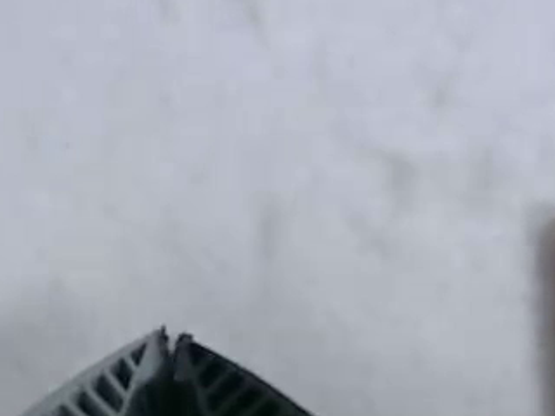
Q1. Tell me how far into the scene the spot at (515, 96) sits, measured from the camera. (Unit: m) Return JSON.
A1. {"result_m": 0.160}

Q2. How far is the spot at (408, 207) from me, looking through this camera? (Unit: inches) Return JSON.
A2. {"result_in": 5.9}

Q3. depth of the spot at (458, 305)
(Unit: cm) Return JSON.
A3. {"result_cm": 14.8}

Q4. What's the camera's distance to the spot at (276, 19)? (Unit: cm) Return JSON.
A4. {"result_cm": 15.5}

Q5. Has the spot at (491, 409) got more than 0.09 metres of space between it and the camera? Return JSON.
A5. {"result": true}

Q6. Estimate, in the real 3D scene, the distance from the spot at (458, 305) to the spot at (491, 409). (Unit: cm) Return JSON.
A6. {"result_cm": 1.9}

